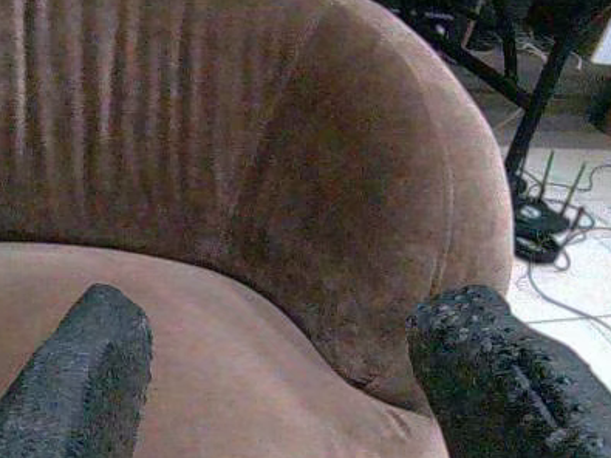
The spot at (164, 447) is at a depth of 20.3 inches.
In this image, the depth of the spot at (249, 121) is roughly 28.7 inches.
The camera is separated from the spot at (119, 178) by 29.1 inches.
